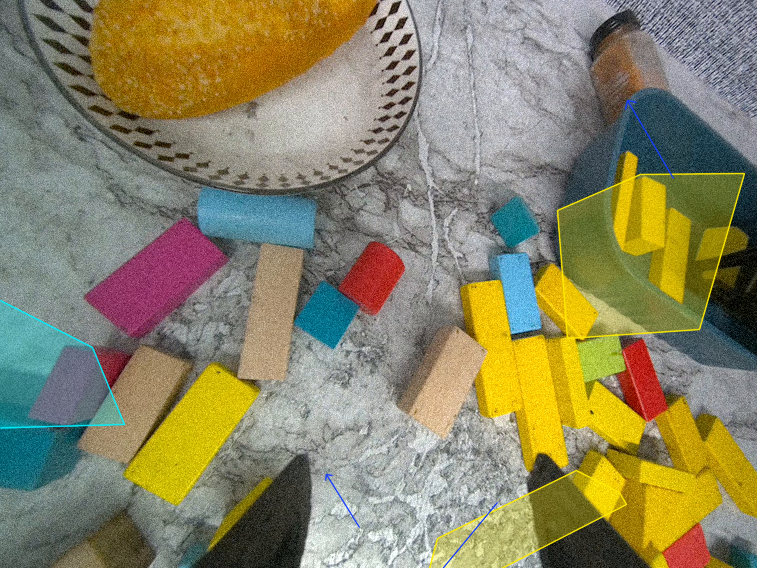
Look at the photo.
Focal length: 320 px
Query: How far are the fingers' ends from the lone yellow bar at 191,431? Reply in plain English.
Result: 136 mm from the fingertips.
